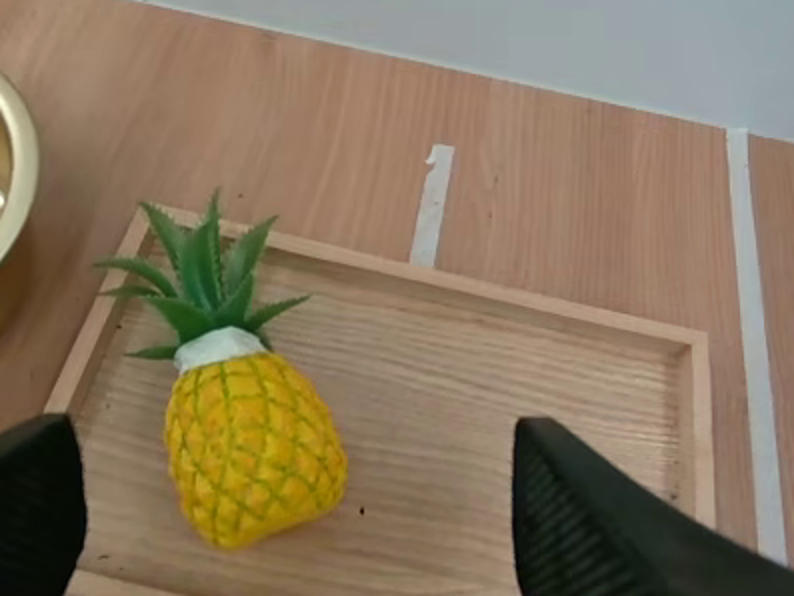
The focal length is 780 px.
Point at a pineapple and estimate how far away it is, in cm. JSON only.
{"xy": [253, 443], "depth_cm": 25.4}
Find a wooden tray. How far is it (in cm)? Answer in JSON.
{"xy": [427, 363], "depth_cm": 33.9}
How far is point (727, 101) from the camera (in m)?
0.43
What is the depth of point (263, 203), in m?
0.39
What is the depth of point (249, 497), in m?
0.25
